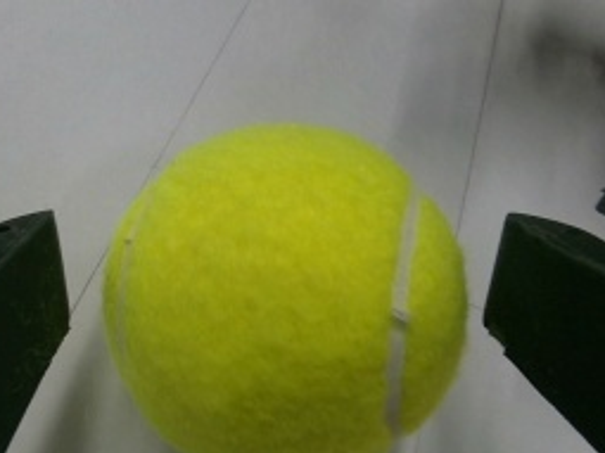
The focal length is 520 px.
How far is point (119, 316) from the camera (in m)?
0.082
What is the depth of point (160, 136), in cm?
15.3
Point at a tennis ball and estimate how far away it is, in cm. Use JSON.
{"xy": [288, 300], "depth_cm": 6.8}
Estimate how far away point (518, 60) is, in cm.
20.5
